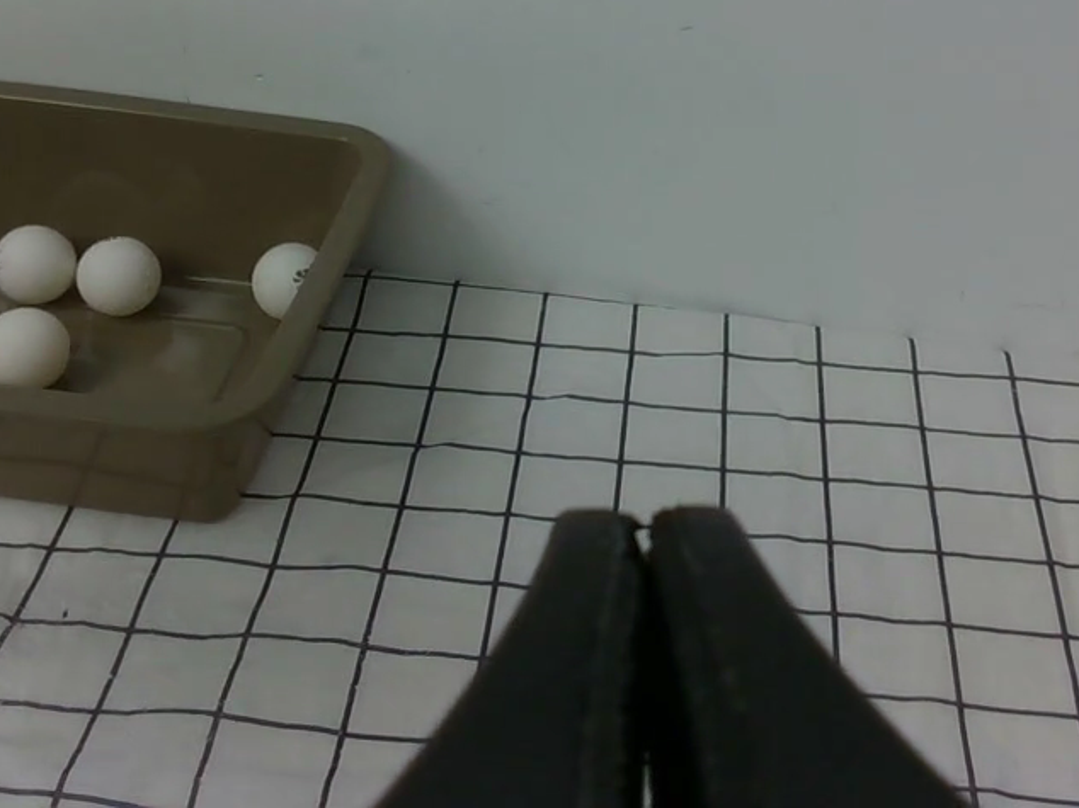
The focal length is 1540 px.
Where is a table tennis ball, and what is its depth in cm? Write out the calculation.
Pixel: (118, 269)
Edges: (75, 276), (160, 276)
Apparent size = 160 − 75 = 85 px
Real size ≈ 4.1 cm
Distance = focal length × real size / apparent size = 1540 × 4.1 / 85 = 74.3 cm
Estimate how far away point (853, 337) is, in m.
0.799
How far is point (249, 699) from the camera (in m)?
0.601
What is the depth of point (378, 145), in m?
0.768
